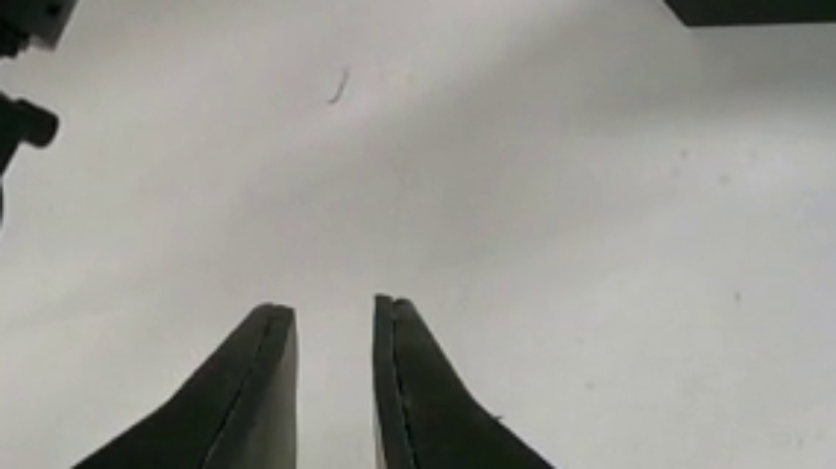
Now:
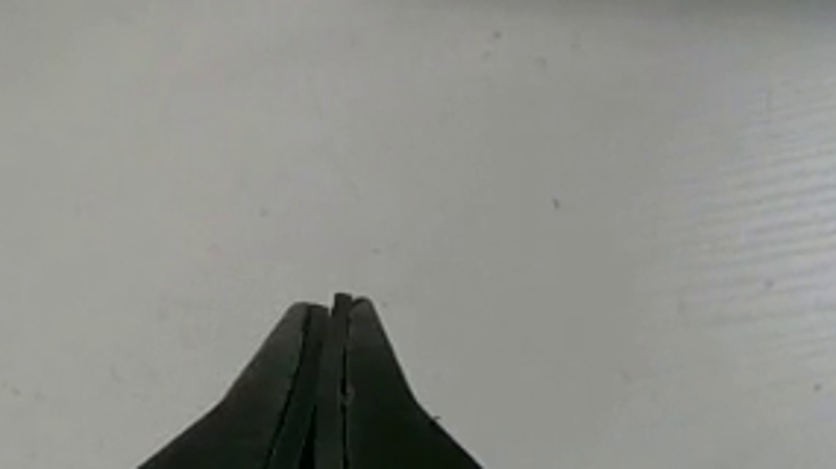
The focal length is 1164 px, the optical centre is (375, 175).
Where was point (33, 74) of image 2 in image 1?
[294, 204]
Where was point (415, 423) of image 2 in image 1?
on the gripper
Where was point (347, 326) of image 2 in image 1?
on the gripper
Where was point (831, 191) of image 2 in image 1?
out of view
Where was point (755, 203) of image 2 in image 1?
out of view
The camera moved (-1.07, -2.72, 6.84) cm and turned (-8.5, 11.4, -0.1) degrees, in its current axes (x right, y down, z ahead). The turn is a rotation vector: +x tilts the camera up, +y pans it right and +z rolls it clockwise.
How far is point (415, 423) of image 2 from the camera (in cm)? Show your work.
Same point in image 1: it moves with the camera, so can't triangulate
Depth ≈ 10.1 cm
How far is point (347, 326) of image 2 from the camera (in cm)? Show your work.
Same point in image 1: it moves with the camera, so can't triangulate
Depth ≈ 13.4 cm
